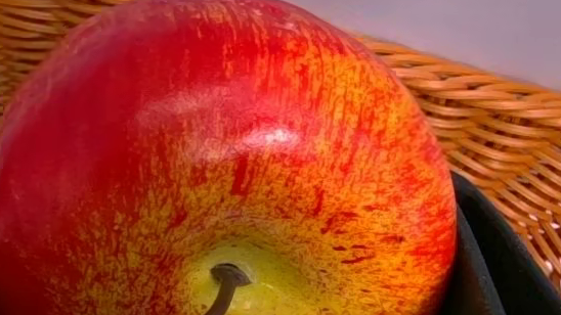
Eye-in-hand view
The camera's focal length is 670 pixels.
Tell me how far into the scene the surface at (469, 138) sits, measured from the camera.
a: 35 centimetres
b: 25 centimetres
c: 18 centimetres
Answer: b
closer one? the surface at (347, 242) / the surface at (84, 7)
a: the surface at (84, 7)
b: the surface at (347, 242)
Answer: b
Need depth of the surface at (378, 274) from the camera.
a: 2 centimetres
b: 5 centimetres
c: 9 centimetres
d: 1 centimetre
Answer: c
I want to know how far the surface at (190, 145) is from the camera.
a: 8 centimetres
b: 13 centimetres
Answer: a
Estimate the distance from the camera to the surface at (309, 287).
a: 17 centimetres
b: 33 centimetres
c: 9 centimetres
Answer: c
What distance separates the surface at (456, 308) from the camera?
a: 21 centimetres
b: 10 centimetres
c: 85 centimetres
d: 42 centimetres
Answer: b
